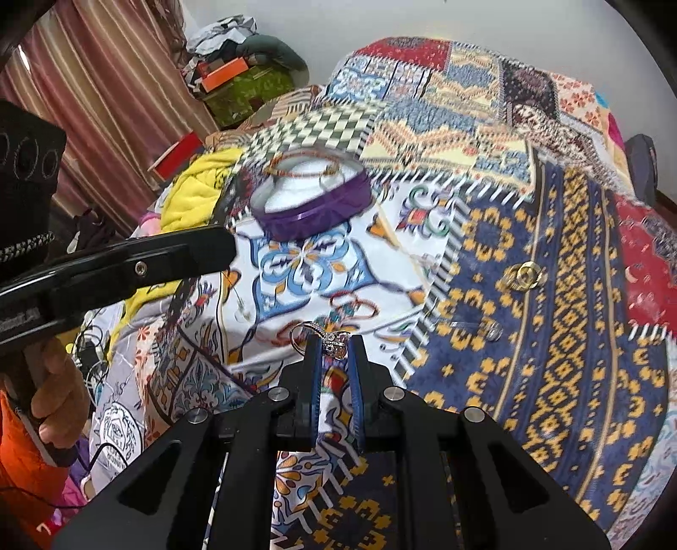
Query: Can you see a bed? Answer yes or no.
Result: Yes
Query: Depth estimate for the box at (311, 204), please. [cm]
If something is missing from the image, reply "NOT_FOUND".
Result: 19.0
